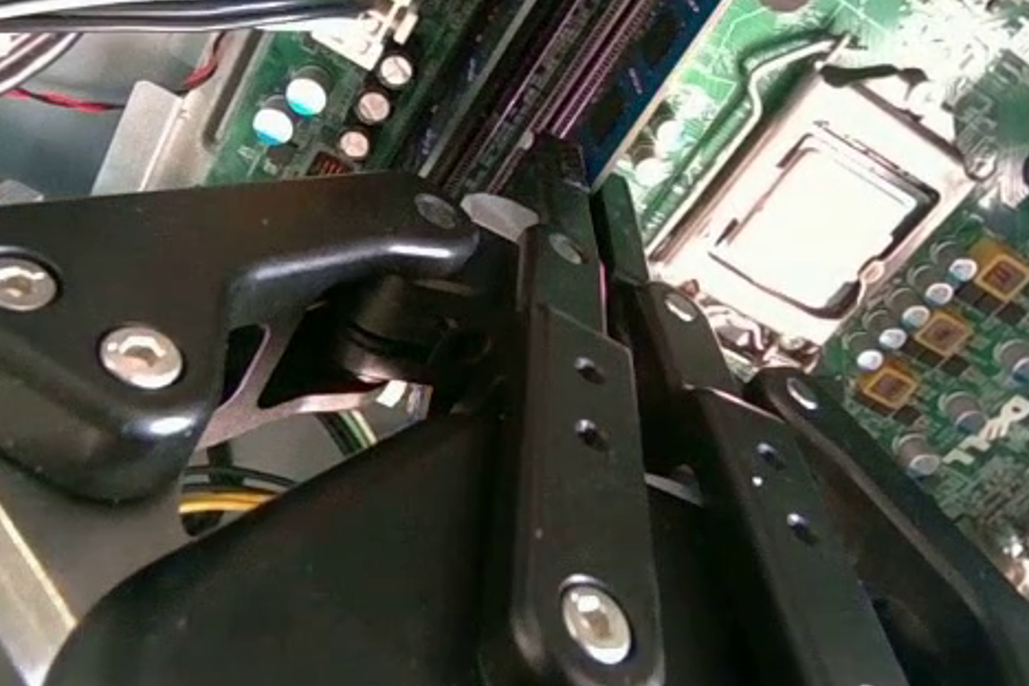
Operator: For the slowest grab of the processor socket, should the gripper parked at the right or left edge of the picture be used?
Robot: Left
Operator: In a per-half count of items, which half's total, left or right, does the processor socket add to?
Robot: Right
